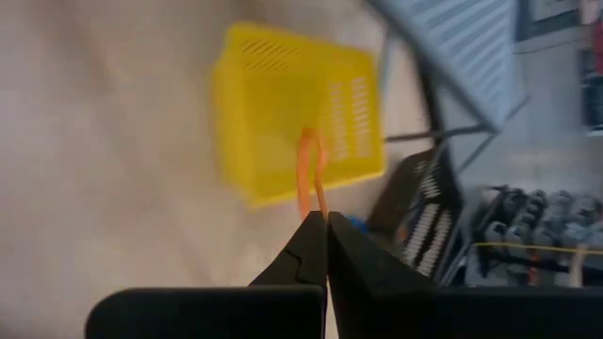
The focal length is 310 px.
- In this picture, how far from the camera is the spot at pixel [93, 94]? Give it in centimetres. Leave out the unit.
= 19
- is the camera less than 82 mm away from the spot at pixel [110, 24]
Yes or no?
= No.
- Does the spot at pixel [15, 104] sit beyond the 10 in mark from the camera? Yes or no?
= No.
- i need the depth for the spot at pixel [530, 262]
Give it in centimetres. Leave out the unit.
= 226
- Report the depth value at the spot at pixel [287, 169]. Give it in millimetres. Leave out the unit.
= 284
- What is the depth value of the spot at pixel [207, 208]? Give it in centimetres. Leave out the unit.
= 23
